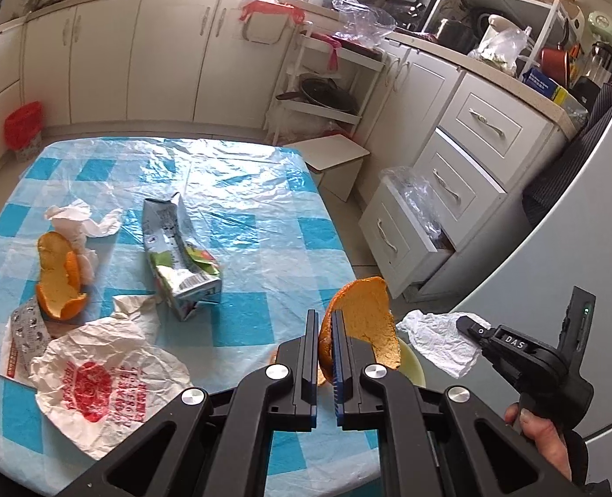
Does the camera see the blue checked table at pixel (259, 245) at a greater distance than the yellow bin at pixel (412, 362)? No.
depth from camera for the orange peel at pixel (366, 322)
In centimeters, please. The z-distance from the camera to the orange peel at pixel (366, 322) is 13.4 cm.
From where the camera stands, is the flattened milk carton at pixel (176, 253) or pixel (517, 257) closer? Between the flattened milk carton at pixel (176, 253) and pixel (517, 257), the one closer to the camera is the flattened milk carton at pixel (176, 253).
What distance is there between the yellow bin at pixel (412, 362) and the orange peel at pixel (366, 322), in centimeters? The vector from the yellow bin at pixel (412, 362) to the orange peel at pixel (366, 322) has a length of 39.8 cm.
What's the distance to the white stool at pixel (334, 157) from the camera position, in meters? The white stool at pixel (334, 157) has a depth from the camera of 0.901 m.
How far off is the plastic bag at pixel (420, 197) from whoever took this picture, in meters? The distance between the lens and the plastic bag at pixel (420, 197) is 0.721 m.
